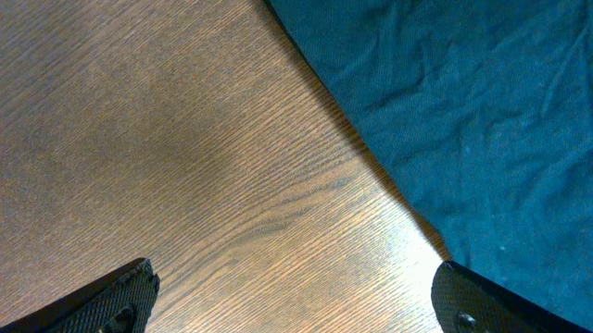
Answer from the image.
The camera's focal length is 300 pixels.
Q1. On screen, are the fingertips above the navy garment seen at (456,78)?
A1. no

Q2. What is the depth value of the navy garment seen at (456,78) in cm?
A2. 18.5

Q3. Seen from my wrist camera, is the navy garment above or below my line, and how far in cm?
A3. 4.4 up

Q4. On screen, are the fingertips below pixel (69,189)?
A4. yes

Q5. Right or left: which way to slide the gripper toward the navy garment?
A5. right

